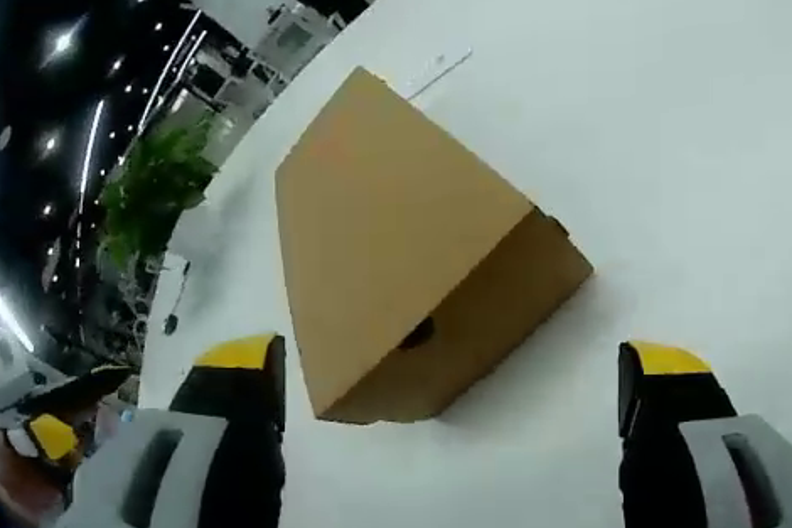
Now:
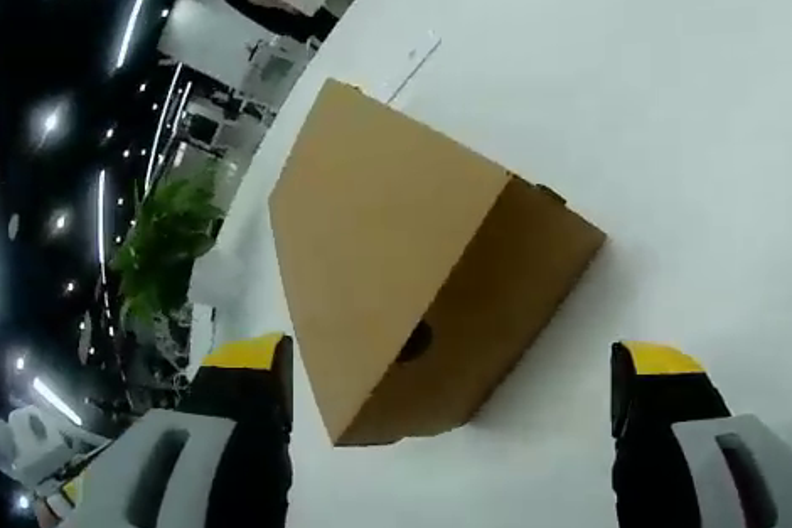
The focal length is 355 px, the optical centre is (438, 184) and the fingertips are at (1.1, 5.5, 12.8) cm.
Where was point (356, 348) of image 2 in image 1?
[356, 332]
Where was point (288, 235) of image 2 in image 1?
[295, 211]
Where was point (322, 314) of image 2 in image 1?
[320, 302]
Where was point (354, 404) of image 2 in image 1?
[344, 384]
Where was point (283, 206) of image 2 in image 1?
[291, 185]
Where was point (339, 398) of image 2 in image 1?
[328, 377]
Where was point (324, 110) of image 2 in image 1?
[349, 97]
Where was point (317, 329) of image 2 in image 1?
[313, 315]
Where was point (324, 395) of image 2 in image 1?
[313, 371]
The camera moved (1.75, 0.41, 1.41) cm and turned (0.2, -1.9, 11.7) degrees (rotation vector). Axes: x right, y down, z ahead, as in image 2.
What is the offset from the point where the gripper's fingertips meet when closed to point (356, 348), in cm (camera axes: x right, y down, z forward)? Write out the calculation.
Same point in image 1: (356, 332)
Lens distortion: noticeable, but triangulation still works here
Without the rotation = (356, 332) rotated by (-0.2, 1.9, -11.7) degrees = (400, 345)
Parallax in x = 400 − 356 = 44 px
Pixels from centre = 400 − 438 = -38 px
Depth = (focal length × move right − pixels from centre × move ahead) / parallax = (355 × 1.75 − (-38) × 1.41) / 44 = (621.25 − (-53.58)) / 44 = 674.83 / 44 = 15.3 cm
Right of the camera ≈ -3.9 cm
Down from the camera ≈ 7.8 cm
From the fingertips = (right, down, depth) − fingertips = (-3.9, 7.8, 15.3) − (1.1, 5.5, 12.8) = (-5.0, 2.3, 2.5) cm
Would the fingertips close on that exact spot? no
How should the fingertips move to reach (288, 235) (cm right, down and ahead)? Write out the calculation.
Same point in image 1: (295, 211)
Lens distortion: small
Without the rotation = (295, 211) rotated by (-0.2, 1.9, -11.7) degrees = (317, 239)
Parallax in x = 317 − 288 = 29 px
Pixels from centre = 317 − 438 = -121 px
Depth = (focal length × move right − pixels from centre × move ahead) / parallax = (355 × 1.75 − (-121) × 1.41) / 29 = (621.25 − (-170.61)) / 29 = 791.86 / 29 = 27.3 cm
Right of the camera ≈ -12.3 cm
Down from the camera ≈ 4.2 cm
From the fingertips = (right, down, depth) − fingertips = (-12.3, 4.2, 27.3) − (1.1, 5.5, 12.8) = (-13.4, -1.3, 14.5) cm
Would the fingertips close on that exact spot? no
